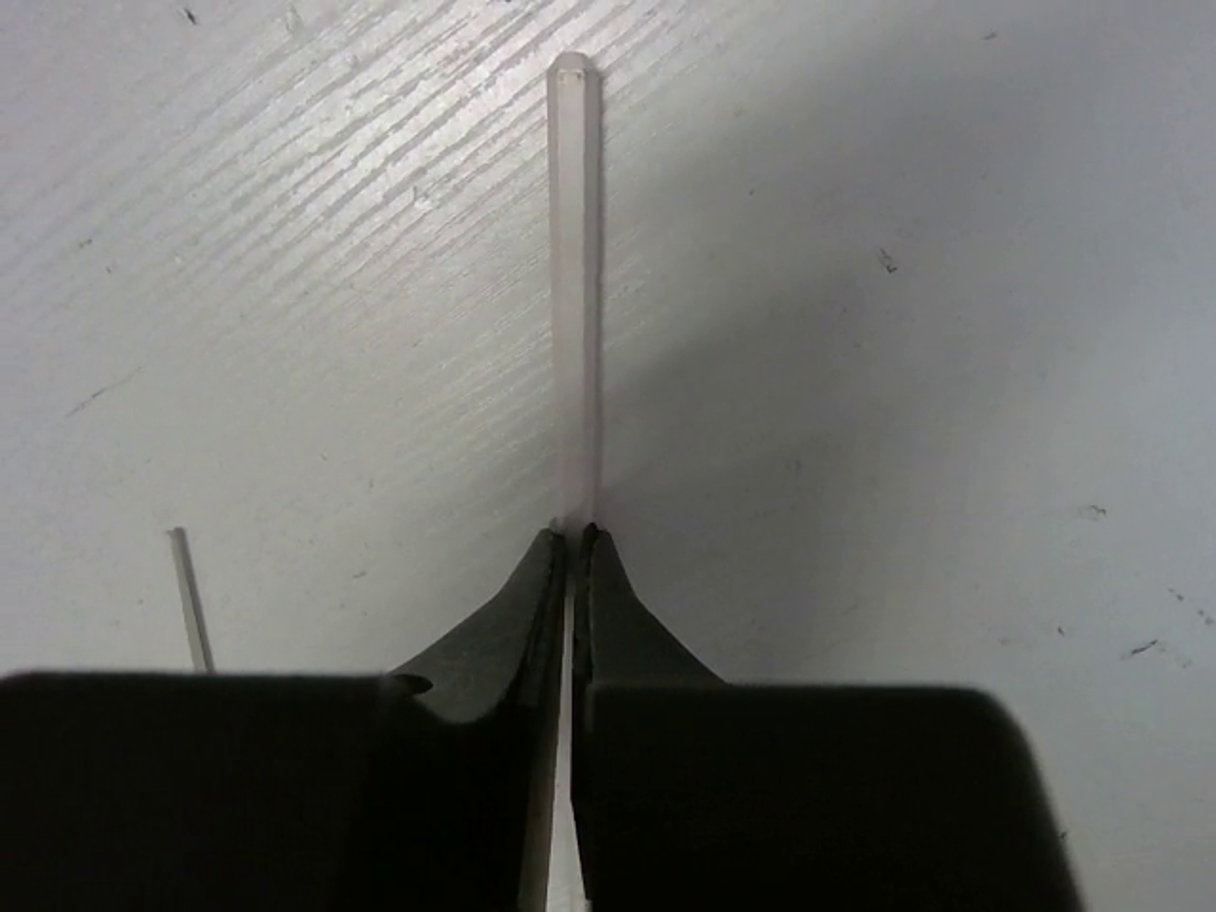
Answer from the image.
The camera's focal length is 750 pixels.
The estimated length of the silver stick is 84 mm.
